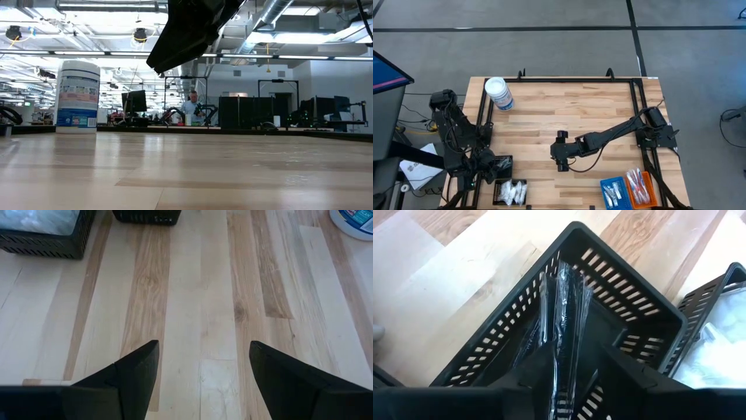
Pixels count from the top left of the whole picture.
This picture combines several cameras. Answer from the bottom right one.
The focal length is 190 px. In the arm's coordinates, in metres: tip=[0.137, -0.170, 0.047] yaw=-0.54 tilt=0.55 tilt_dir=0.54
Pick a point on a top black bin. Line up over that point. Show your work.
Top black bin: pixel (635, 298)
Where the gripper would land: (552, 347)
Error right in the image ≈ 0.057 m
Error up in the image ≈ 0.039 m
Image right, in the arm's axes = (cos(yaw), sin(yaw)) = (cos(-0.54), sin(-0.54)) = (0.858, -0.514)
Image up, in the arm's axes = (-sin(yaw), cos(yaw)) = (0.514, 0.858)
Move = error right · image right + error up · image up = 0.057 · (0.858, -0.514) + 0.039 · (0.514, 0.858) = (0.069, 0.004) m
Goal = tip + move = (0.137, -0.170) + (0.069, 0.004) = (0.206, -0.166) m
Length of the move = √(0.069² + 0.004²) = 0.069 m
Lined up to begin with (within 0.02 m)? 0.069 ≥ 0.02, so no
